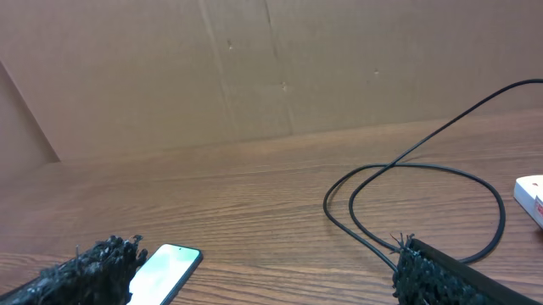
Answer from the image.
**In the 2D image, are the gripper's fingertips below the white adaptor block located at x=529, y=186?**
Yes.

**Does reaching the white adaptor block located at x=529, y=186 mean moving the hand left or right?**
For the white adaptor block located at x=529, y=186, it's right.

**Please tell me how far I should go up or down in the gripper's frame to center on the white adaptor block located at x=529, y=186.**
The up/down offset of the white adaptor block located at x=529, y=186 from the tool axis, in the gripper's frame, is 8.9 centimetres down.

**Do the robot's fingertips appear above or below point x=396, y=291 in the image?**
In the image, the robot's fingertips are above point x=396, y=291.

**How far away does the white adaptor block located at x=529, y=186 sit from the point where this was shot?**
I'd say 30.0 centimetres.

